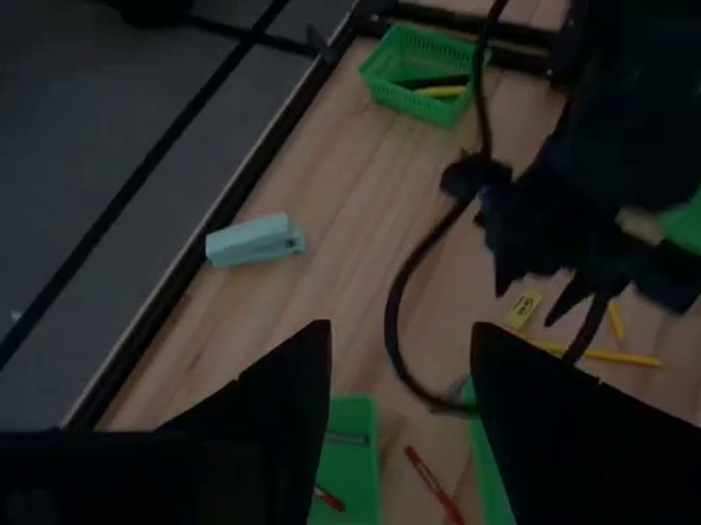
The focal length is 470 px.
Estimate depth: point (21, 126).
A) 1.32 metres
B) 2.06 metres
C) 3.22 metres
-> B) 2.06 metres
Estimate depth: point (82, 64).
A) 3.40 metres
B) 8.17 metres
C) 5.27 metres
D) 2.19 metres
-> D) 2.19 metres
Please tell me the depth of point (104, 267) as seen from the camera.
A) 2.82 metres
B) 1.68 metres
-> B) 1.68 metres
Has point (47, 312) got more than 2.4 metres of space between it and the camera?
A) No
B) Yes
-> A) No
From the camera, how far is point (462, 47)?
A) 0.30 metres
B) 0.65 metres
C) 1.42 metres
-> B) 0.65 metres
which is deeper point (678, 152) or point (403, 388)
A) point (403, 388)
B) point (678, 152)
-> A) point (403, 388)
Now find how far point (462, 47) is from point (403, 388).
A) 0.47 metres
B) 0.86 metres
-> A) 0.47 metres
